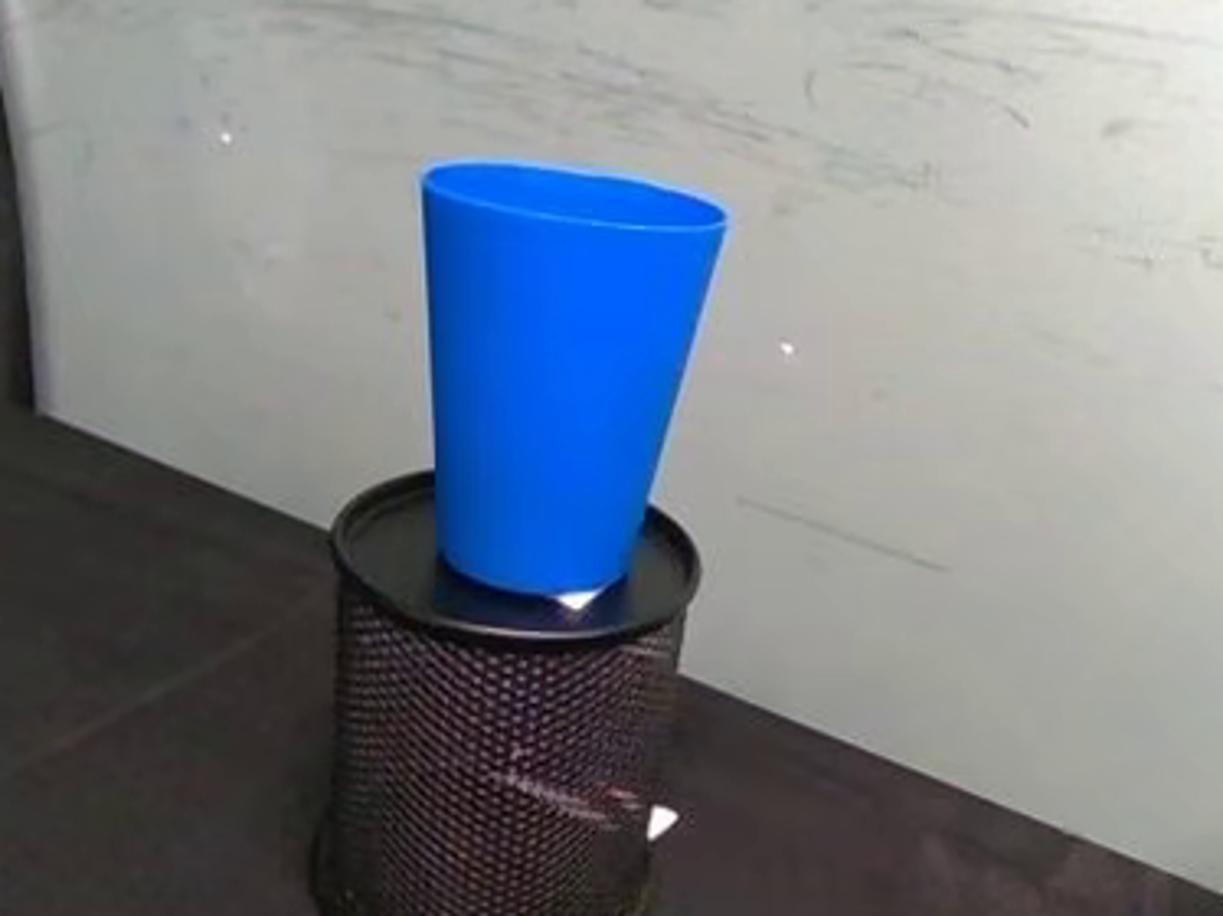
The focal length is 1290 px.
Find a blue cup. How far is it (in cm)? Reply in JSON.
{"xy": [567, 279], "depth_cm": 23.8}
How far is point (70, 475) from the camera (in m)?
0.509
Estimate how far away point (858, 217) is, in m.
0.620
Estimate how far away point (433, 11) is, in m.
0.704
